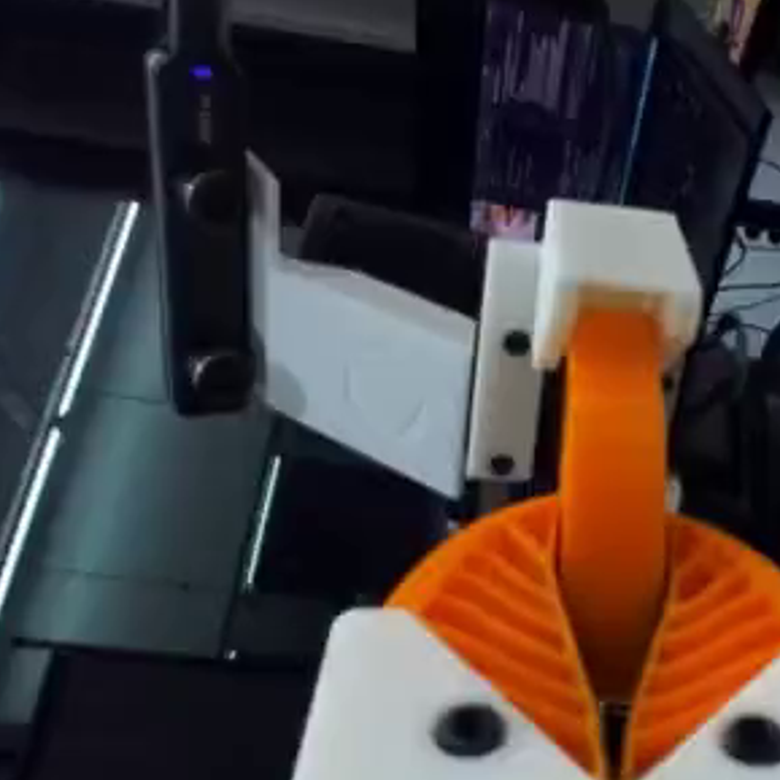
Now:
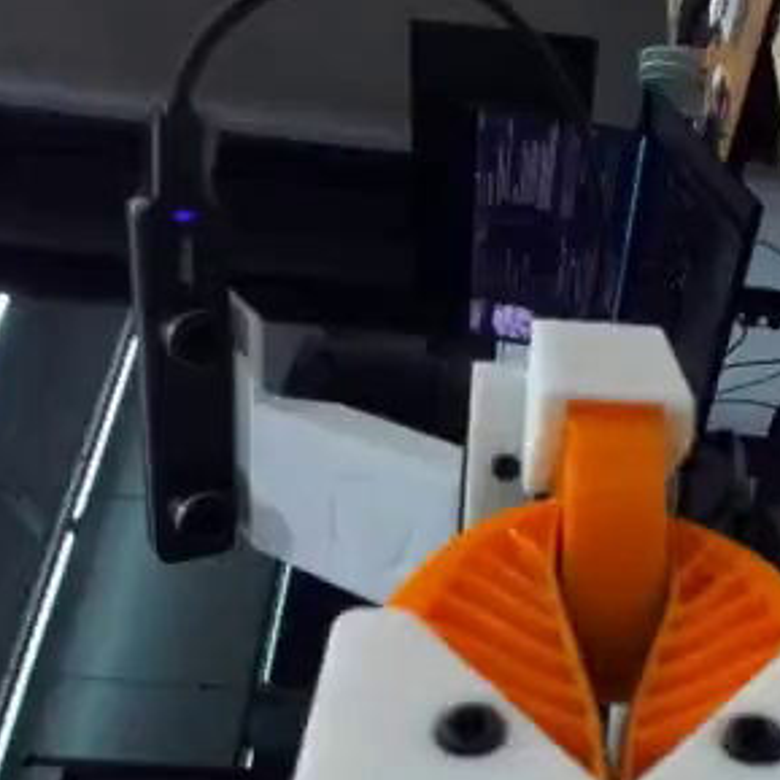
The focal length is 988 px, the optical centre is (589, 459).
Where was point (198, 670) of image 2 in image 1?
[184, 567]
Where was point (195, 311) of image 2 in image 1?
[213, 171]
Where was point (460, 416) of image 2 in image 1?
[474, 290]
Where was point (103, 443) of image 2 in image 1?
[90, 341]
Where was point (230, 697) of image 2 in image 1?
[214, 595]
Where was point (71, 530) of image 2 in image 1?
[57, 426]
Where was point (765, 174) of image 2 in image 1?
[774, 85]
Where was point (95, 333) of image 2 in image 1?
[83, 226]
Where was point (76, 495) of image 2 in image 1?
[62, 391]
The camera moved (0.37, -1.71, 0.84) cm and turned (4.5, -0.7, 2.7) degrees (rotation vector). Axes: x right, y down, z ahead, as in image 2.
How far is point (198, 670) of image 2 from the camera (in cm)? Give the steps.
In image 1: (184, 567)
Lens distortion: small
Corrected for the turn = (184, 567) rotated by (-4.5, 0.7, -2.7) degrees = (200, 665)
Parallax in y = 665 − 670 = -5 px, too small to triangulate
Depth ≈ 282.5 cm
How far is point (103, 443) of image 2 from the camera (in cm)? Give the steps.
In image 1: (90, 341)
Lens distortion: small
Corrected for the turn = (90, 341) rotated by (-4.5, 0.7, -2.7) degrees = (105, 443)
Parallax in x = 105 − 103 = 2 px, too small to triangulate
Depth ≈ 304.5 cm
